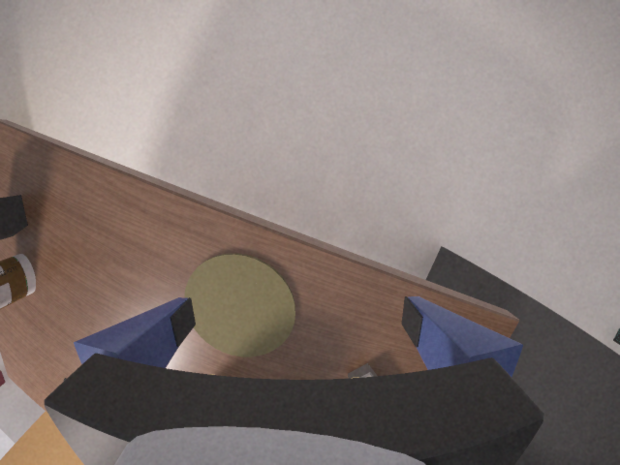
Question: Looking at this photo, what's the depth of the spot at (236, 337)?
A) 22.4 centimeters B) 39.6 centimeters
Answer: A)

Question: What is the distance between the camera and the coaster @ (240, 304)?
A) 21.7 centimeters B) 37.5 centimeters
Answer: A)

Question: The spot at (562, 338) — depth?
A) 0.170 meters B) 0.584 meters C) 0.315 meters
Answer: C)

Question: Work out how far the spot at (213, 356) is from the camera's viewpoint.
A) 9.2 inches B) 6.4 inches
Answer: A)

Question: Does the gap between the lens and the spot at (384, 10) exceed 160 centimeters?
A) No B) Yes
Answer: A)

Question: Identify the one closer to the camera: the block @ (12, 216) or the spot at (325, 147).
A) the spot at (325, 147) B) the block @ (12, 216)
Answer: B)

